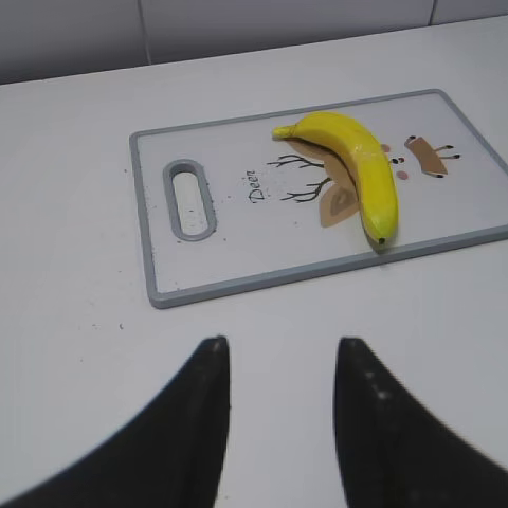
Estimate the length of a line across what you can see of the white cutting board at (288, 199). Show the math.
Actual size ≈ 35.1 cm
Edge pixels: (141, 221), (507, 168)
Size in the image = sqrt((507 - 141)^2 + (221 - 168)^2) = 370 px
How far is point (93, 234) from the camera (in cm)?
45.2
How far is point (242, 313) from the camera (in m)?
0.40
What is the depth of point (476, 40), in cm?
68.3
